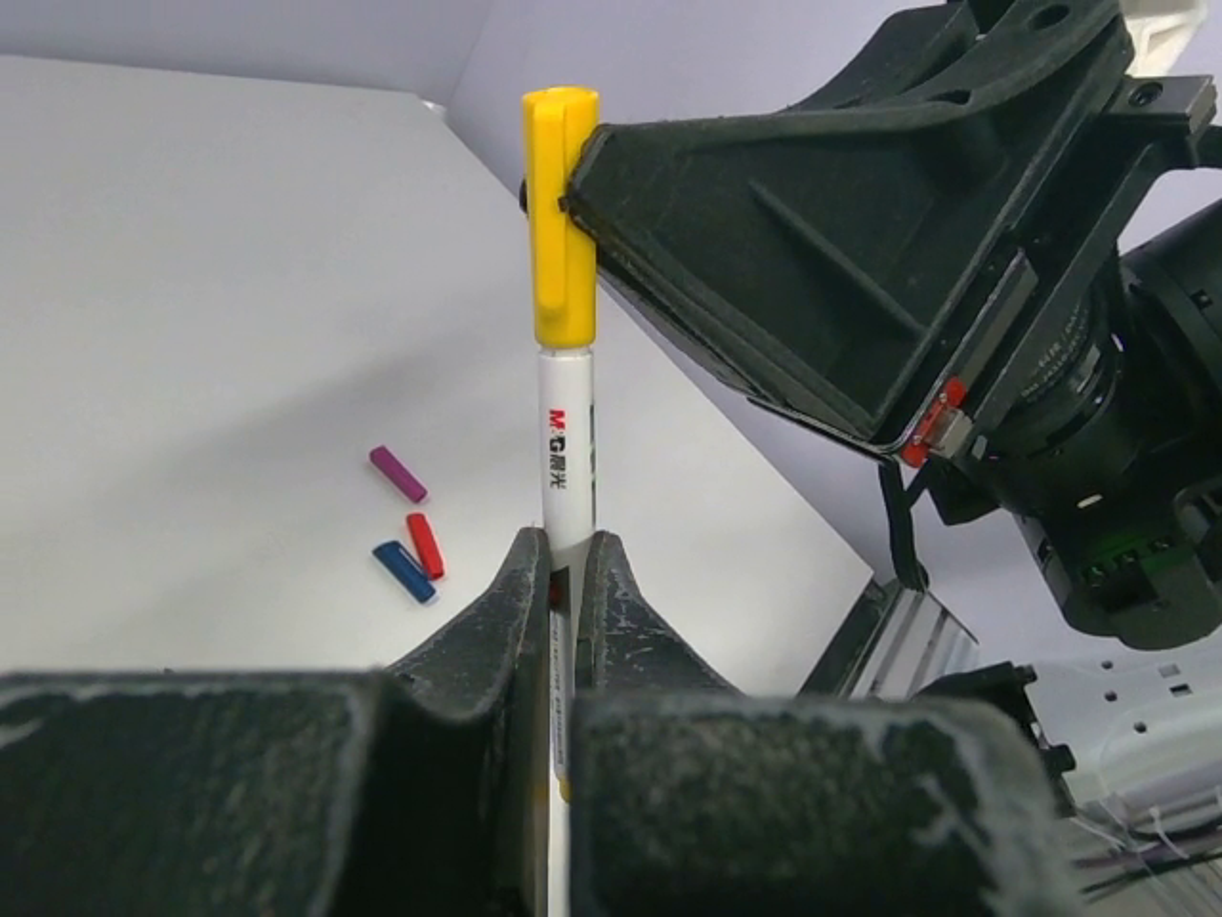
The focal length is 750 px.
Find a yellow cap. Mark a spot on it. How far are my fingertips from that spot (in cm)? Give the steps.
Where the fingertips would meet: pixel (615, 558), depth ≈ 14.9 cm
Yellow cap: pixel (562, 115), depth ≈ 11.6 cm
Ahead = object depth - fingertip depth = 11.6 - 14.9 = -3.3 cm
Right of the fingertips ≈ -0.9 cm
Down from the fingertips ≈ -7.3 cm
Straight-line distance = √(ahead² + right² + down²) = √((-3.3)² + (-0.9)² + (-7.3)²) = 8.1 cm
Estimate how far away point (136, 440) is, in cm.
38.9
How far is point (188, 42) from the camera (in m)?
0.601
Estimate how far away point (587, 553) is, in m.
0.134
